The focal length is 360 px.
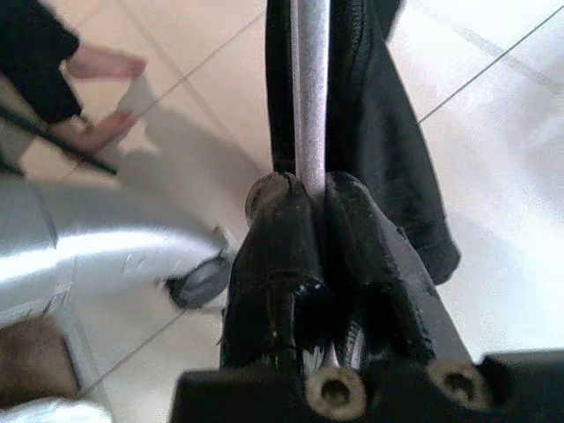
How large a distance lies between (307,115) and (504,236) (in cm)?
60.6

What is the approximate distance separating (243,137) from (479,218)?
0.510 meters

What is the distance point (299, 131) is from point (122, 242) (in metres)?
0.237

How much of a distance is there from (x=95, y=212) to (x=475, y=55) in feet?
2.439

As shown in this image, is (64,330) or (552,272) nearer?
(552,272)

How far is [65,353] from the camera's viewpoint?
80.0 cm

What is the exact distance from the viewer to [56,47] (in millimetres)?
796

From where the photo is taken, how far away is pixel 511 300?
537 millimetres

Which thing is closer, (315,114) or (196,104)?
(315,114)

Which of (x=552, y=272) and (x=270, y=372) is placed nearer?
(x=270, y=372)

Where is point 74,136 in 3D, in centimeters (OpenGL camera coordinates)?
(-56.9, 19.0, -96.1)

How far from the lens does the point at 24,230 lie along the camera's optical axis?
218 millimetres

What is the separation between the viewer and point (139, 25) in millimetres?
1110

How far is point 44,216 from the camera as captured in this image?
9.11 inches

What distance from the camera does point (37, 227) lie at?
224 millimetres

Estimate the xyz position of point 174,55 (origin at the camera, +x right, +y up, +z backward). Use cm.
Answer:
(-30.7, 42.8, -100.3)

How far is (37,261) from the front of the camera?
22.1cm
